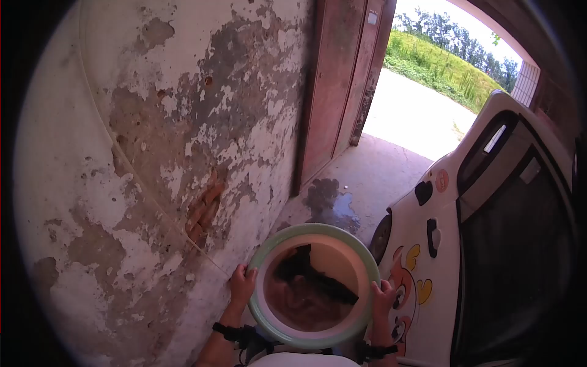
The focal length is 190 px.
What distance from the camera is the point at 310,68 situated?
908mm

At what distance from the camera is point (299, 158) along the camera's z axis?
1.422 meters

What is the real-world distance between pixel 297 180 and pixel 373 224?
30.83 inches

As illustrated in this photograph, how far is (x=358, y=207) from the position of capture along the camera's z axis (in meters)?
1.687

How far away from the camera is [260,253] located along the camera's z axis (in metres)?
0.501

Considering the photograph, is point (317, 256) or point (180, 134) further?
point (317, 256)

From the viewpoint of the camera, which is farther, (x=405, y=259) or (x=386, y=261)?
(x=386, y=261)

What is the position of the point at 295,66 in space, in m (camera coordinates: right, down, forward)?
(-0.023, -0.555, 0.792)

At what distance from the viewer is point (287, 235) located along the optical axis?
546 mm

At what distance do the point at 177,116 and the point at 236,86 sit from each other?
0.228 m

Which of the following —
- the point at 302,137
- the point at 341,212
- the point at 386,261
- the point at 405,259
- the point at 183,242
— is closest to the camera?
the point at 183,242

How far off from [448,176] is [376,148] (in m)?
1.617

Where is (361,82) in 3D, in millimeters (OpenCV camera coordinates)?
(570, -908, 1498)

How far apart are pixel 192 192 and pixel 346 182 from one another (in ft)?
5.253

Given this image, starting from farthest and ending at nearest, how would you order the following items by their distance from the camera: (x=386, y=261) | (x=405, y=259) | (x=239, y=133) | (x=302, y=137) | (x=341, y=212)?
(x=341, y=212) → (x=302, y=137) → (x=386, y=261) → (x=405, y=259) → (x=239, y=133)

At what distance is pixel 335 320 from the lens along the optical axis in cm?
44.5

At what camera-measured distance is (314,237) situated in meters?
0.574

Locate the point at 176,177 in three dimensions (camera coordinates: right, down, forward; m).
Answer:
(-0.310, -0.008, 0.403)

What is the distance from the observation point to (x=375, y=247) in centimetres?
129.7

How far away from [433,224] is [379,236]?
2.415ft

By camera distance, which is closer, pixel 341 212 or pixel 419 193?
pixel 419 193

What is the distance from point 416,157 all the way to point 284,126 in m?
2.110

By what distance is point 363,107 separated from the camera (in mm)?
1847
